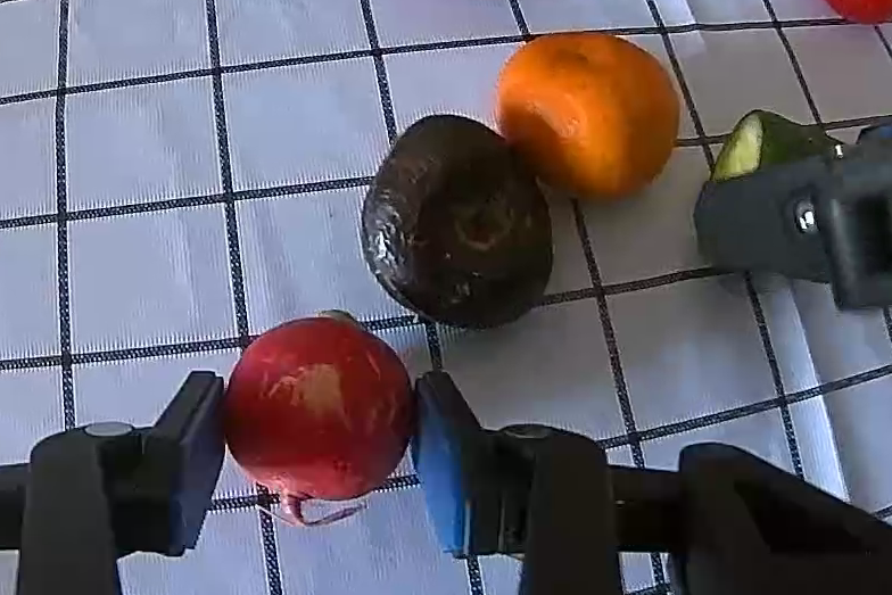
Sweeping your eyes across this photo in one direction, from which side, right or left, should you start so that the red radish is seen before the avocado? Answer: left
If the photo were cut vertically halfway between the red radish and the avocado, would the avocado be on the left or right piece? Answer: right
